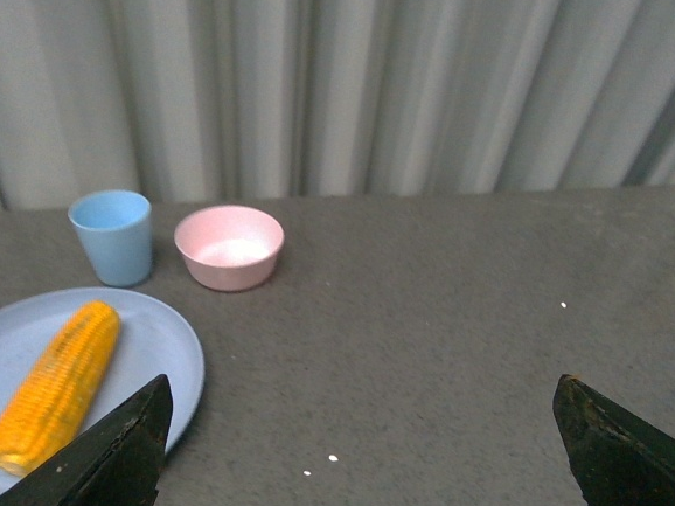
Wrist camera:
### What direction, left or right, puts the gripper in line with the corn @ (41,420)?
Left.

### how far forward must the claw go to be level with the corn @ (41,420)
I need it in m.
0.150m.

